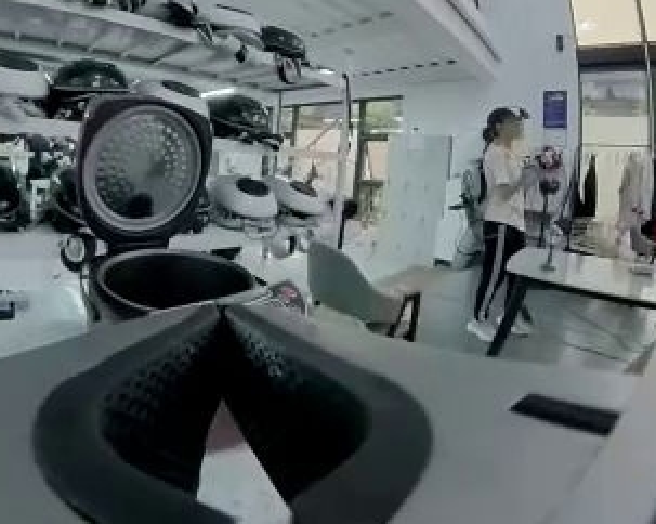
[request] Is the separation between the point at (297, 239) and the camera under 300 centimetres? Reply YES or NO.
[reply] YES
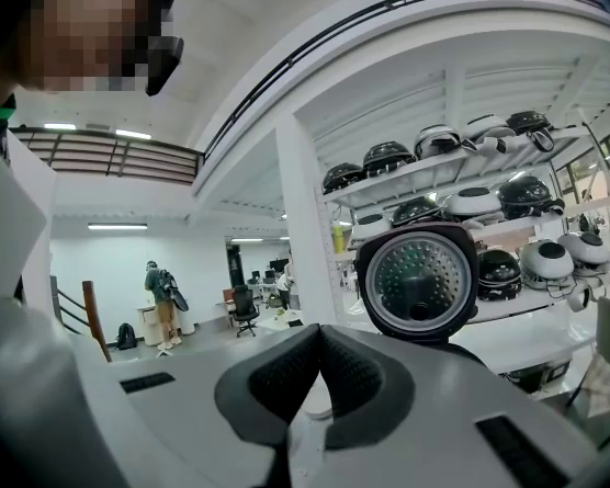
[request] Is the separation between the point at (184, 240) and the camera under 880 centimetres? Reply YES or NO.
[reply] YES
